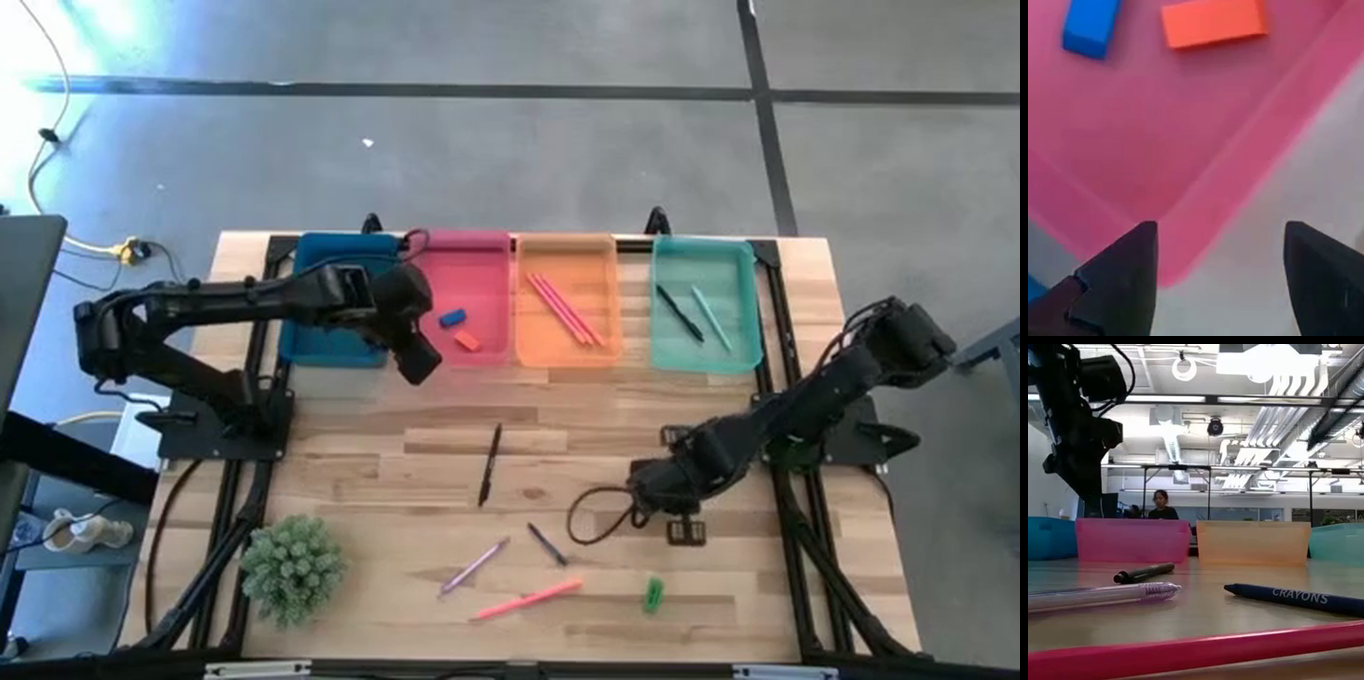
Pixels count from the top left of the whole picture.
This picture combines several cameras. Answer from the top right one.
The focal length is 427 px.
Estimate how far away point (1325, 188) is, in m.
0.21
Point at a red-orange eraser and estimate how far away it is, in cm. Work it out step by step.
Location: (1214, 20)
Opposite edges: (1164, 28), (1266, 12)
Size in the image = sqrt((1266 - 1164)**2 + (28 - 12)**2) = 103 px
Actual size ~ 4.9 cm
Distance from the camera = focal length * actual size / size in the image = 427 * 4.9 / 103 = 20.3 cm
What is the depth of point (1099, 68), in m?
0.20
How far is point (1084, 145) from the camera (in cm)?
19.8
